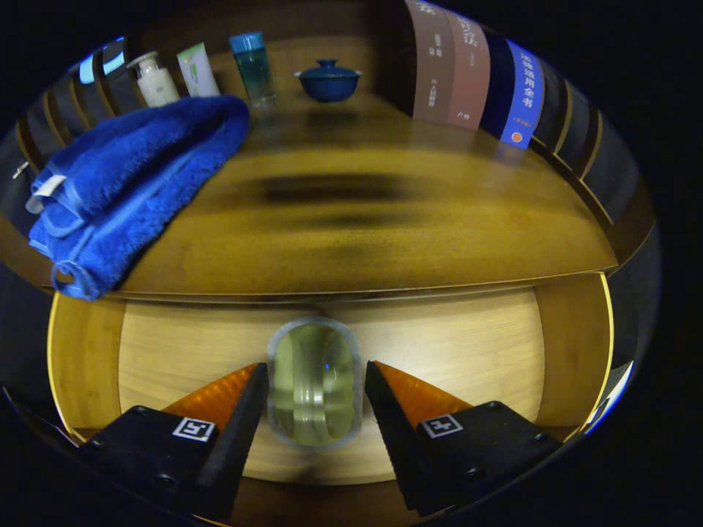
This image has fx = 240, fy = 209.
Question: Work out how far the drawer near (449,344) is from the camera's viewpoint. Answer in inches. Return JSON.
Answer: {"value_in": 4.4}

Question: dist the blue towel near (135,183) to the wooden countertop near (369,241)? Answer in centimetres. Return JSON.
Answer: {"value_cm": 13.3}

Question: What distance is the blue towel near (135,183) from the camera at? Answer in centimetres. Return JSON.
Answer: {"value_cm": 8.5}

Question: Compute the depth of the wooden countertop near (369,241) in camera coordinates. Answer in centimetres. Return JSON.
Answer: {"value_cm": 10.3}

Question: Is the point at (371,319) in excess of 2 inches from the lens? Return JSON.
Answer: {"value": true}

